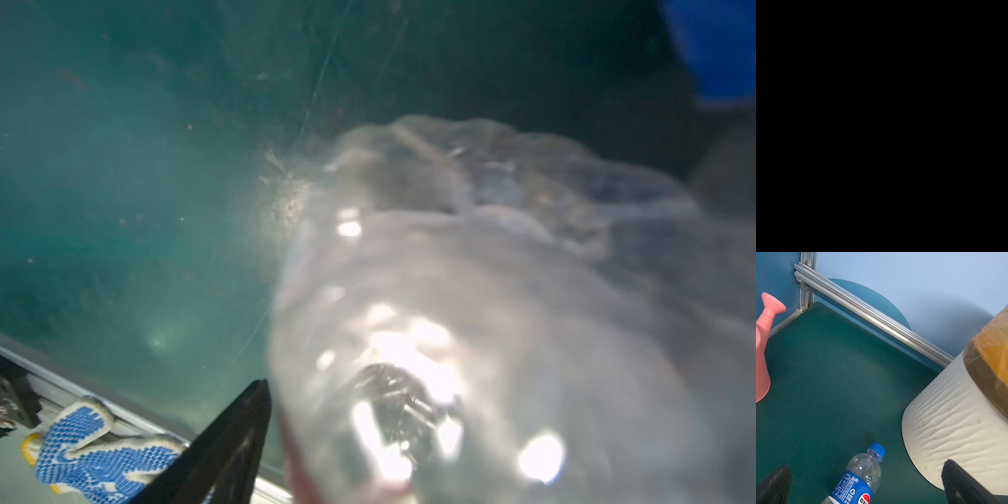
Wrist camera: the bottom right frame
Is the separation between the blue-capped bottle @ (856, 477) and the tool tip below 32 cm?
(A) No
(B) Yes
B
